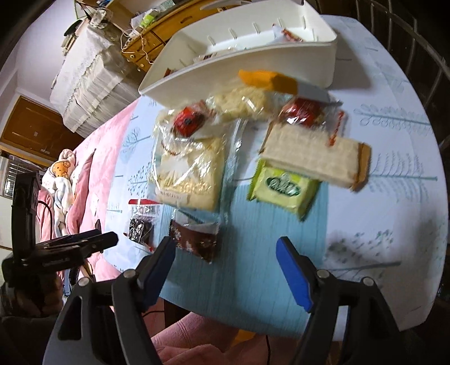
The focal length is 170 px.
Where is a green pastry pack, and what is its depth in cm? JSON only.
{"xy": [289, 190], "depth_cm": 17.1}
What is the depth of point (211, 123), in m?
0.21
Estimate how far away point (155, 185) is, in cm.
24.2
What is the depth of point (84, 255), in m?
0.12
